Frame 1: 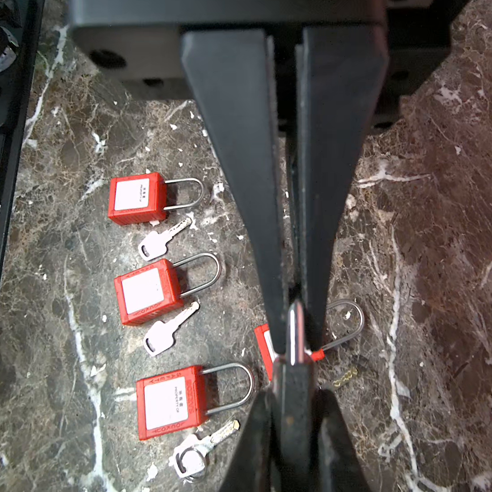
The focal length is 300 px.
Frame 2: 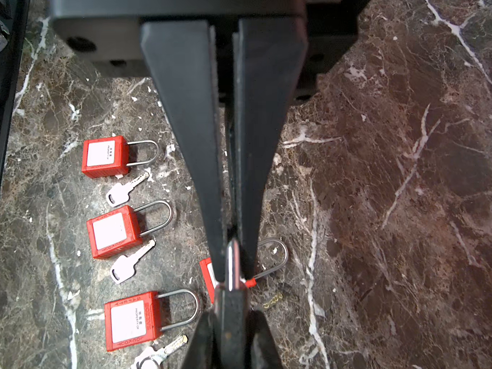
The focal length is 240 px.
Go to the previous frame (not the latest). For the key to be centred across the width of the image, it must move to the right.
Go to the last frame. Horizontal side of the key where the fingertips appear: right
